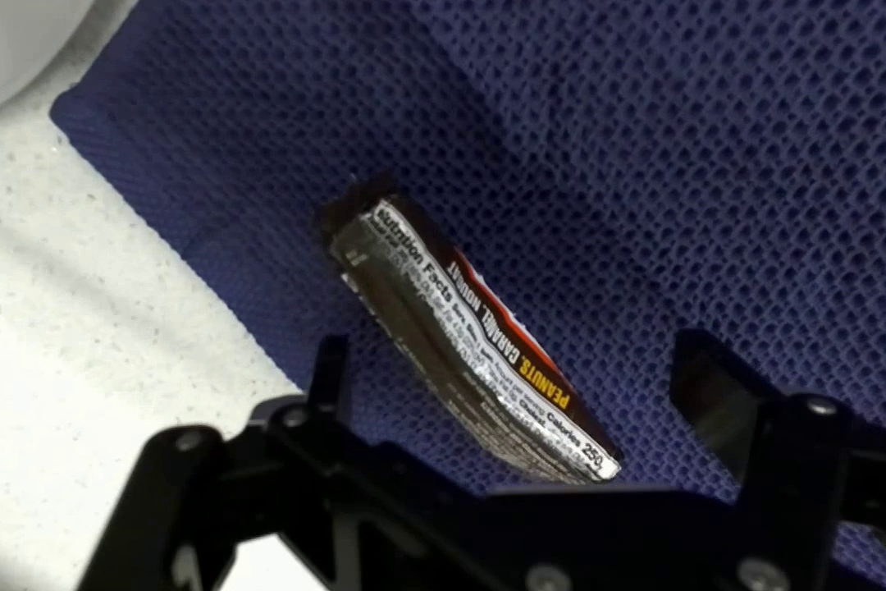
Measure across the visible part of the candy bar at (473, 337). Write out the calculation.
Real size ~ 3.4 cm
Edges: (424, 380), (508, 309)
Size in pixels = sqrt((508 - 424)**2 + (380 - 309)**2) = 110 px
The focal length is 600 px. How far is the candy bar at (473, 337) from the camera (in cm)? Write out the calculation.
Distance = focal length * real size / size in pixels = 600 * 3.4 / 110 = 18.5 cm
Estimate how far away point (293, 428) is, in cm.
10.9
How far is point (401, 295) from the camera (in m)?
0.169
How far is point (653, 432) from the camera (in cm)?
20.3
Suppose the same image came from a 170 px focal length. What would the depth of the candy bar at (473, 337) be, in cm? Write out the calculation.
Distance = focal length * real size / size in pixels = 170 * 3.4 / 110 = 5.3 cm
